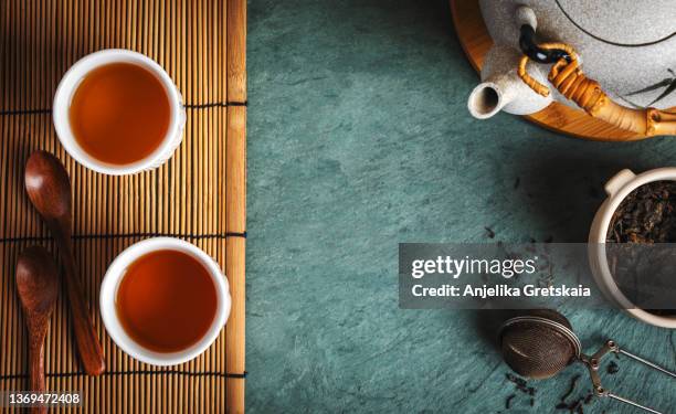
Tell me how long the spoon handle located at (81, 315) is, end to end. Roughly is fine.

8cm.

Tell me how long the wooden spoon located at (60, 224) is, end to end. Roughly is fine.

13cm.

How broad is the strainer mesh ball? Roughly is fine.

5cm.

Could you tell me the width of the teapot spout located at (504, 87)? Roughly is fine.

3cm.

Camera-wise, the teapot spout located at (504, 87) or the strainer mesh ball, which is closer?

The teapot spout.

